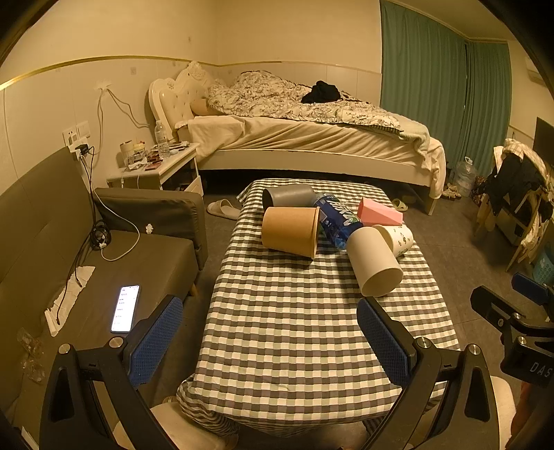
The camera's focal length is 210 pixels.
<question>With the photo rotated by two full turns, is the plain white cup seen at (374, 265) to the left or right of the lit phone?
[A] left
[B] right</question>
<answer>B</answer>
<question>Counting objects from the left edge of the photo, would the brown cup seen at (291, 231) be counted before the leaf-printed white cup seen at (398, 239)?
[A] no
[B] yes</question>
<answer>B</answer>
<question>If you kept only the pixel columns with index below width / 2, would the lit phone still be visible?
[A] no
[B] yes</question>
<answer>B</answer>
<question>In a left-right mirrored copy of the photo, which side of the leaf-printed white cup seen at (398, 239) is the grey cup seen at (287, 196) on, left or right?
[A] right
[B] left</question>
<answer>A</answer>
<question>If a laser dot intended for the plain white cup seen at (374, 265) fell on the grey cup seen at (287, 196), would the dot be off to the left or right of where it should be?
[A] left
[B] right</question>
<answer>A</answer>
